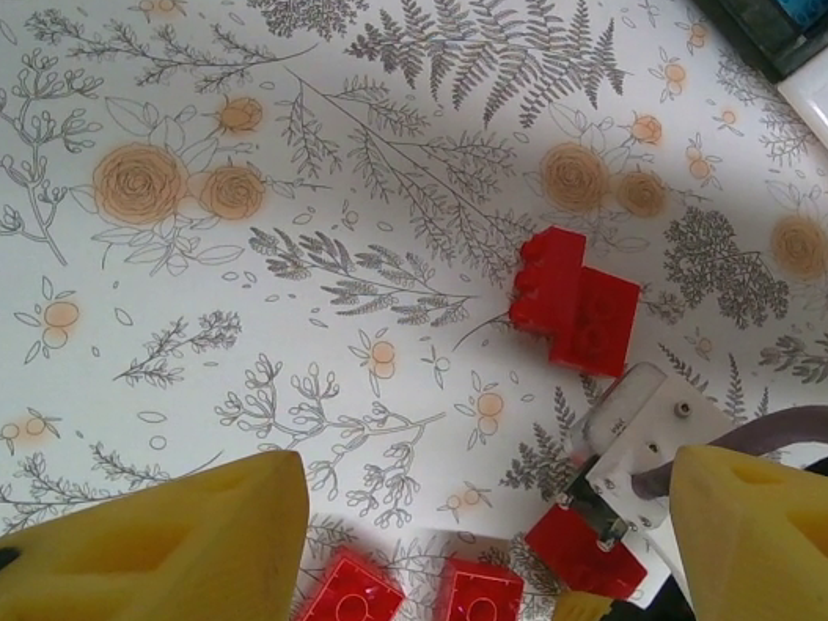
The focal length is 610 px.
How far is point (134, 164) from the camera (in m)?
0.28
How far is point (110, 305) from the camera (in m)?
0.27
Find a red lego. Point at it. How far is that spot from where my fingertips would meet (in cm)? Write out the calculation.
Where the fingertips would meet: pixel (490, 475), depth ≈ 9.4 cm
Red lego: pixel (481, 595), depth ≈ 25.9 cm
Forward = object depth − fingertip depth = 25.9 − 9.4 = 16.5 cm
Right of the fingertips ≈ 0.0 cm
Down from the fingertips ≈ 11.2 cm
Distance = √(forward² + right² + down²) = √(16.5² + 0.0² + 11.2²) = 19.9 cm
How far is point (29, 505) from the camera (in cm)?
24.5
